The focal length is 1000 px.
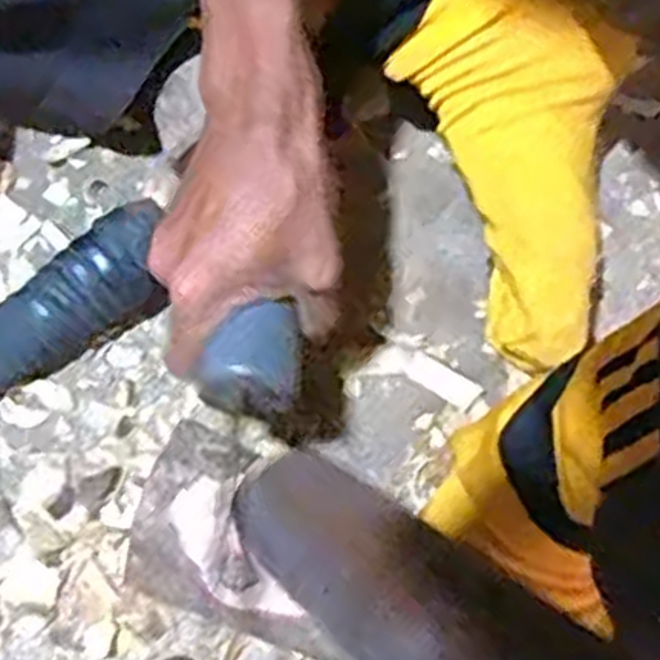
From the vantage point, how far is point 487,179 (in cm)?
47.7

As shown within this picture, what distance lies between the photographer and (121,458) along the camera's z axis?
0.476 metres

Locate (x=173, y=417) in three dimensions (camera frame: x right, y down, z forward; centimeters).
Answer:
(-7.7, 4.3, 48.7)

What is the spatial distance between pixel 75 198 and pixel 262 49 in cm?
18.2

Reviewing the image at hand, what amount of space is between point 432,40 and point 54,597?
1.016 ft

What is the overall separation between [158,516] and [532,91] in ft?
0.842

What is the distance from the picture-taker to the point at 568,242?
1.533 ft

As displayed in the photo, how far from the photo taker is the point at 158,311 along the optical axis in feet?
1.650

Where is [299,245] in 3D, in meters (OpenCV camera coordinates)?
(-0.013, -0.033, 0.398)

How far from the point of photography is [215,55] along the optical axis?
15.34 inches

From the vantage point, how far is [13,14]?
0.425 meters

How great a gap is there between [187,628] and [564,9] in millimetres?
330

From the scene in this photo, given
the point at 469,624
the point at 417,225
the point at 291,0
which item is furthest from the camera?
the point at 417,225

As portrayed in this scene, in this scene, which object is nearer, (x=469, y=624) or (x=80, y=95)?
(x=469, y=624)

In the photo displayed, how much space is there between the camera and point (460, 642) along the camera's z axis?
28.0cm

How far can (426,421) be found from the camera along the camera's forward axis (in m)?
0.499

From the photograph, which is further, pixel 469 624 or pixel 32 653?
pixel 32 653

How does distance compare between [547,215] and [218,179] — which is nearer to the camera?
[218,179]

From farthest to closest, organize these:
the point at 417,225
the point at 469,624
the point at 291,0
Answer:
1. the point at 417,225
2. the point at 291,0
3. the point at 469,624

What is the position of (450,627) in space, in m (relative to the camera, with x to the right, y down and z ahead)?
(0.032, 0.082, 0.284)

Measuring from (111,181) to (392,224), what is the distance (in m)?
0.151

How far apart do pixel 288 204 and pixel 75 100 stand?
157 millimetres

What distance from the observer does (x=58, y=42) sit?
443 mm
